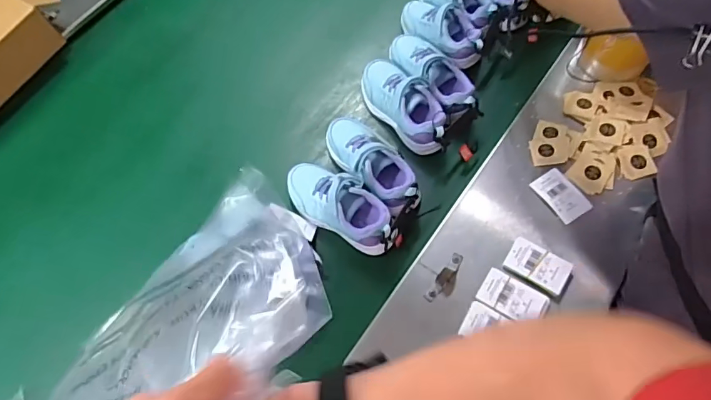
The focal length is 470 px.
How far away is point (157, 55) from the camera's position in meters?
0.77

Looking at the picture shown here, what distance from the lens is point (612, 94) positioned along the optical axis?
2.316 feet

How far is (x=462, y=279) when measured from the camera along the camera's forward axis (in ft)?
2.05

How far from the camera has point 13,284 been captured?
705 mm

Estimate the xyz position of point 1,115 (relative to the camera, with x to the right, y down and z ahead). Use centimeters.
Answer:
(-57.5, -13.7, 75.7)

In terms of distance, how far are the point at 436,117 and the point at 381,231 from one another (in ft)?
0.65

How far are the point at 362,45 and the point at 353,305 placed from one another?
0.46m

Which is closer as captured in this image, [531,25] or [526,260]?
[526,260]

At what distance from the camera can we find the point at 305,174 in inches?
26.82

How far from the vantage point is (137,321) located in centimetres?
41.1

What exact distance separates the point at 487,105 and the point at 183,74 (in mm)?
507

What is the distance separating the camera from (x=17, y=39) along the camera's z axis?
0.73 meters

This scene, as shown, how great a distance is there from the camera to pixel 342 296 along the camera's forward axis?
63.6 cm

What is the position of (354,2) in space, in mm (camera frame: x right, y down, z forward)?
(-2, -367, 867)

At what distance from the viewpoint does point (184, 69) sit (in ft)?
2.54

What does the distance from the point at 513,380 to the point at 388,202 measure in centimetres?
41.3

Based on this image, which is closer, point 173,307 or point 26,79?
point 173,307

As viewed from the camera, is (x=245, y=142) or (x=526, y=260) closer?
(x=526, y=260)

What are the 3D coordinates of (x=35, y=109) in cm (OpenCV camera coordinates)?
(-52.2, -14.7, 76.0)

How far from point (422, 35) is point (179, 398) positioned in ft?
2.26

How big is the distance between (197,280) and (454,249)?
14.20 inches

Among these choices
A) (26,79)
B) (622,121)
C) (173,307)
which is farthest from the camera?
(26,79)

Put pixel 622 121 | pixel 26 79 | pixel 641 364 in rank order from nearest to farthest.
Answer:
pixel 641 364, pixel 622 121, pixel 26 79
